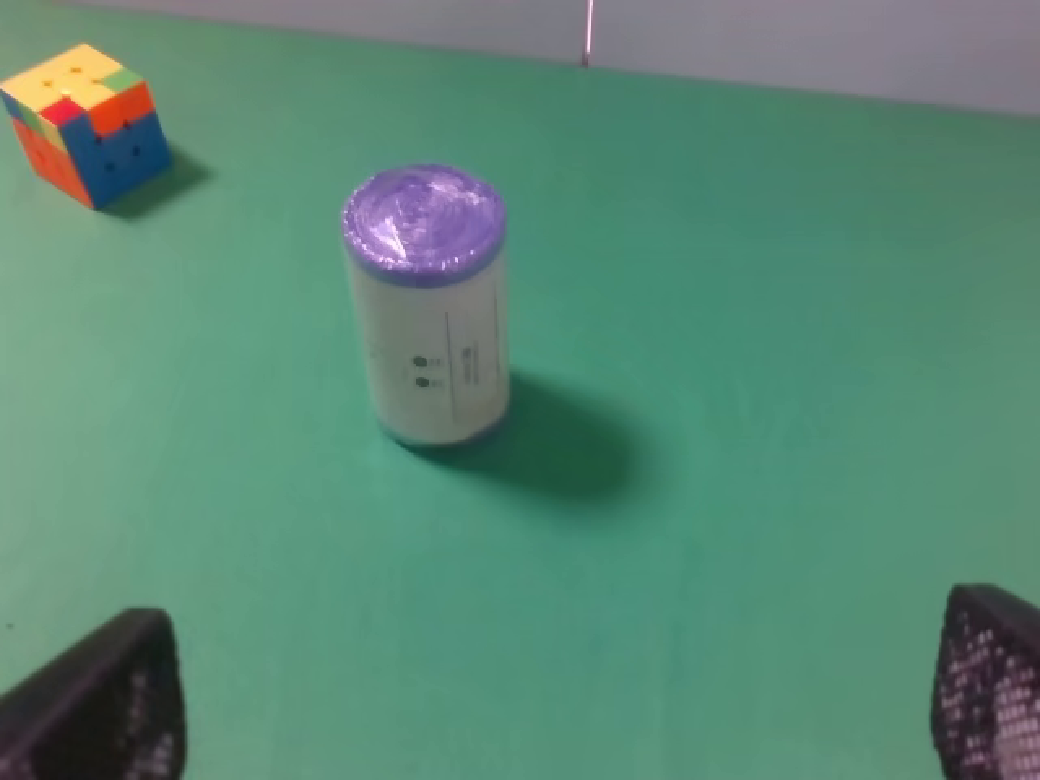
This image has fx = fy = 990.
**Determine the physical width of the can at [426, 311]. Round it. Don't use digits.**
six centimetres

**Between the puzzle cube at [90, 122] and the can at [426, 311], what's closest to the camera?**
the can

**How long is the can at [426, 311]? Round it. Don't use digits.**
twelve centimetres

